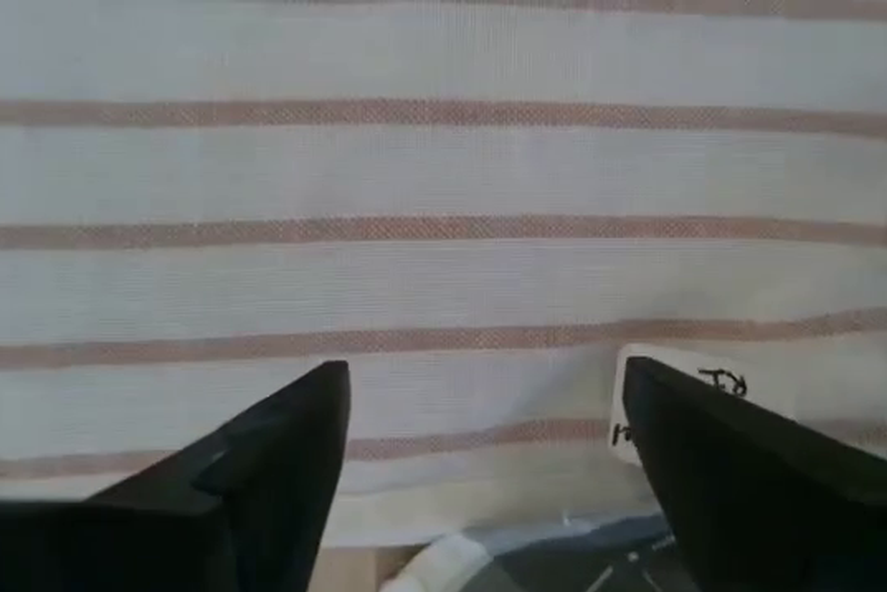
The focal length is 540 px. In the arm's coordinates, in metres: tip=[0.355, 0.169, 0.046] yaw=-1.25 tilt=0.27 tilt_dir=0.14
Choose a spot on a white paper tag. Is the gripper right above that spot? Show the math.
White paper tag: at (755, 382)
Spot straight below the gripper: (469, 345)
Gap right in the picture: about 0.090 m
Gap up in the picture: about -0.013 m
Picture right, in the arm's axes = (cos(yaw), sin(yaw)) = (cos(-1.25), sin(-1.25)) = (0.315, -0.949)
Picture up, in the arm's axes = (-sin(yaw), cos(yaw)) = (0.949, 0.315)
Move = gap right * picture right + gap up * picture up = 0.090 * (0.315, -0.949) + (-0.013) * (0.949, 0.315) = (0.016, -0.090) m
New position = tip + move = (0.355, 0.169) + (0.016, -0.090) = (0.371, 0.079) m
Distance to move = sqrt(0.016^2 + (-0.090)^2) = 0.091 m
Lined up (within 0.02 m)? 0.091 >= 0.02, so no
